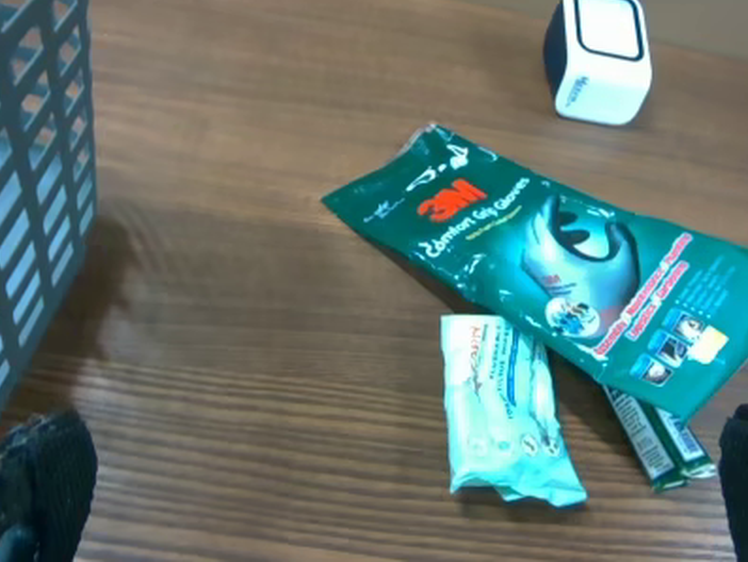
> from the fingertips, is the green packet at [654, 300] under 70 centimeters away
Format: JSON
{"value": true}
